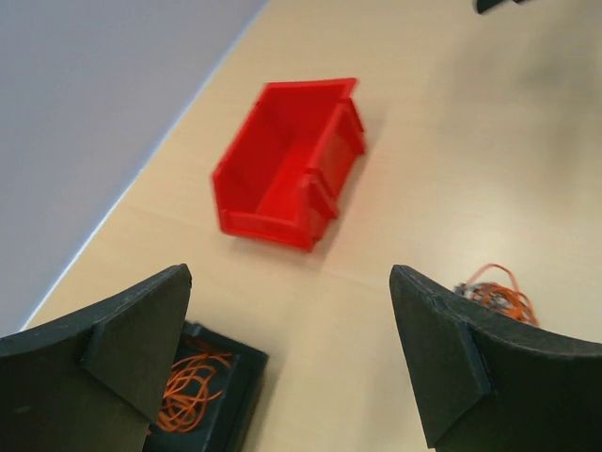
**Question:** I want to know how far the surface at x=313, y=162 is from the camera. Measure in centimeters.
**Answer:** Maybe 33.5 cm.

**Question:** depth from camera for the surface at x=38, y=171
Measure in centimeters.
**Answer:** The camera is 48.9 cm from the surface at x=38, y=171.

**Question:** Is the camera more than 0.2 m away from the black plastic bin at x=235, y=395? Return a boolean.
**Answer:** True

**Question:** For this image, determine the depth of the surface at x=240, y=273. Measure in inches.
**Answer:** About 16.1 in.

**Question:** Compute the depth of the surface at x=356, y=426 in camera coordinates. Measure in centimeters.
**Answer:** 28.5 cm.

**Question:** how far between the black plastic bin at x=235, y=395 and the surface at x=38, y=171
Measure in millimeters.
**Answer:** Somewhere around 417 mm.

